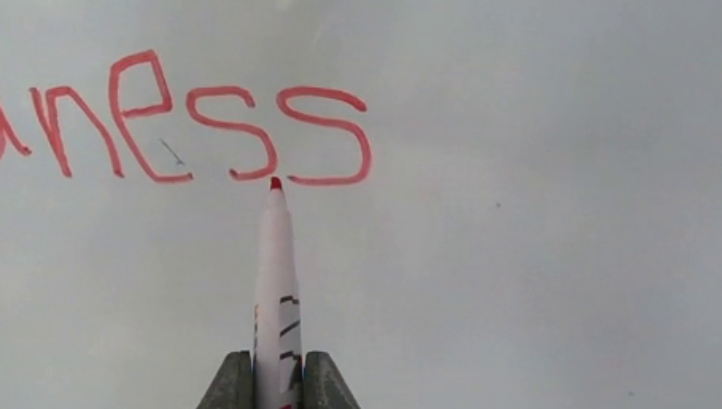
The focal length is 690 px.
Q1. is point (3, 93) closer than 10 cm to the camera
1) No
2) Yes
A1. 1

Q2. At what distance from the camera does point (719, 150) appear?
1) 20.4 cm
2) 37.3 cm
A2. 1

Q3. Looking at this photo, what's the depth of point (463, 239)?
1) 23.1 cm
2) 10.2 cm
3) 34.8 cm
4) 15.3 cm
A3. 1

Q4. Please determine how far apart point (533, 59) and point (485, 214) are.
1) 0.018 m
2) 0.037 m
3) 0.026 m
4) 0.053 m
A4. 4

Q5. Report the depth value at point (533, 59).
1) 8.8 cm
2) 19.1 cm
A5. 2

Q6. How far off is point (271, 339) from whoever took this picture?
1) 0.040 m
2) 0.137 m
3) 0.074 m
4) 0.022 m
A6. 2

